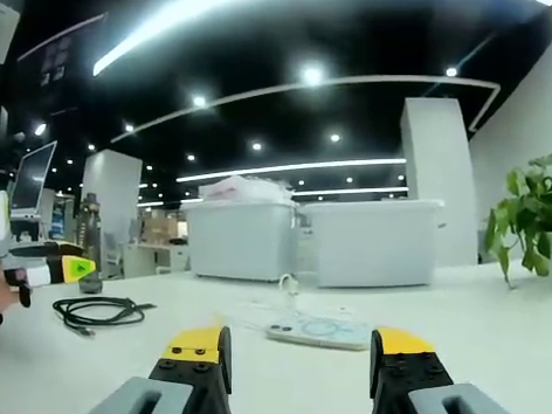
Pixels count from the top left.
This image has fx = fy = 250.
> Could you work out the distance between the surface at (253, 75) and the surface at (385, 170)? A rough figure will do.
3.5 metres
> Could you work out the distance between the surface at (339, 261) and the surface at (221, 98)? A rough figure will do.
3.2 metres
> Could you work out the distance between the surface at (484, 123) and the surface at (137, 259)? A rough figure will do.
6.1 metres
> what is distance of the surface at (253, 75) to the camera
A rough figure will do.
2.9 metres
> What's the distance from my viewpoint to the surface at (339, 261)? A rough figure will do.
0.7 metres
